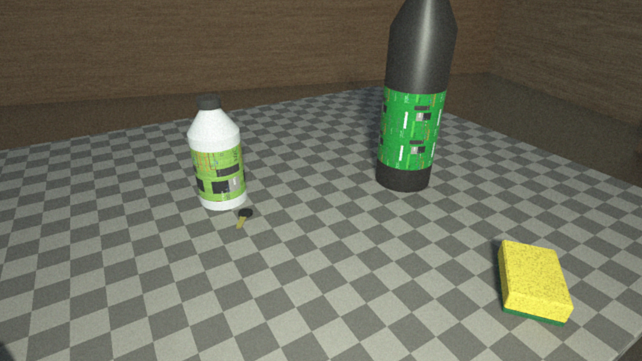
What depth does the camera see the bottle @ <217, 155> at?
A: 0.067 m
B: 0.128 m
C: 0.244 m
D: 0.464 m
D

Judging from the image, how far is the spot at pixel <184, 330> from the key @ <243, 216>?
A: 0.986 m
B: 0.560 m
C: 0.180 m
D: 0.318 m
C

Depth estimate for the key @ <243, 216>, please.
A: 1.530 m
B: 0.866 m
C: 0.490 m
C

